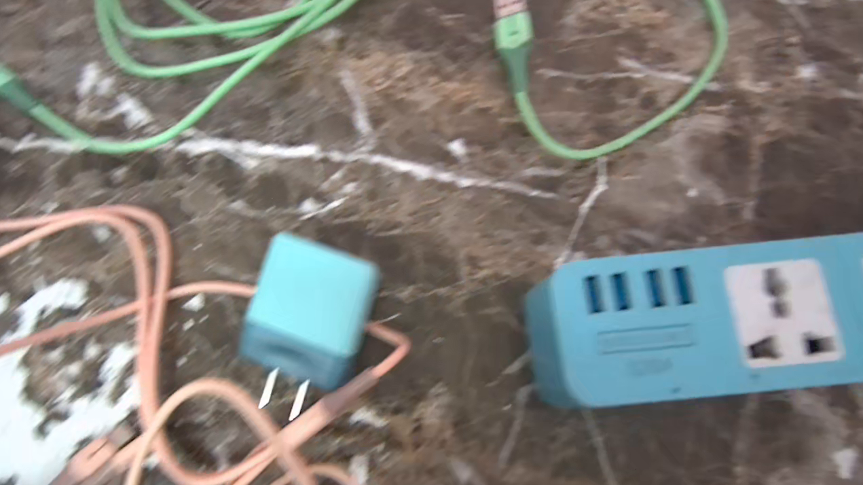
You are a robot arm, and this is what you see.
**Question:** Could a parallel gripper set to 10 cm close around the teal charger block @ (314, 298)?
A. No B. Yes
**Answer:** B

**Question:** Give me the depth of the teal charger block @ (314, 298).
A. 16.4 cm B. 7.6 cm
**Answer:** A

